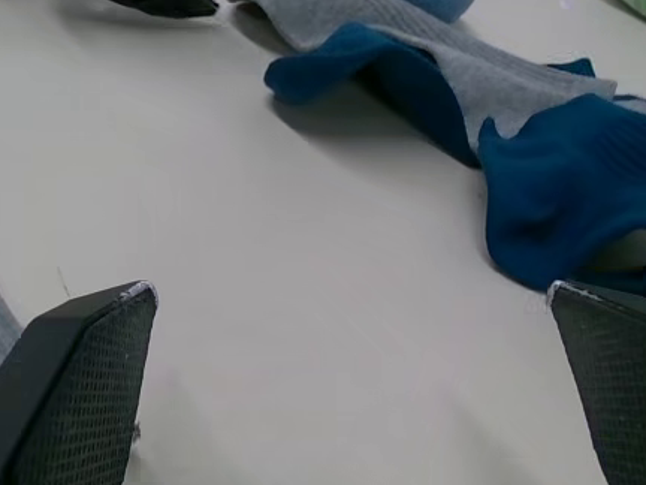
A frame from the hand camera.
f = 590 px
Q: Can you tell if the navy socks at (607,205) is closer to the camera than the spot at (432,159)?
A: yes
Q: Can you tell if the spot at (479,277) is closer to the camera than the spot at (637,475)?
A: no
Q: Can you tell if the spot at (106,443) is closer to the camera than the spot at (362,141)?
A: yes
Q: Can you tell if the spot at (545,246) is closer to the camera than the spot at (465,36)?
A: yes
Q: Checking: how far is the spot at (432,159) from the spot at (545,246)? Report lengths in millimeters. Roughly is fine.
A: Estimated: 59mm.
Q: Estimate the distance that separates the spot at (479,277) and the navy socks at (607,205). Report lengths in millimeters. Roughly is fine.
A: Around 50mm.
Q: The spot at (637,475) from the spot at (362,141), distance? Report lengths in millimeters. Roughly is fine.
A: About 171mm apart.
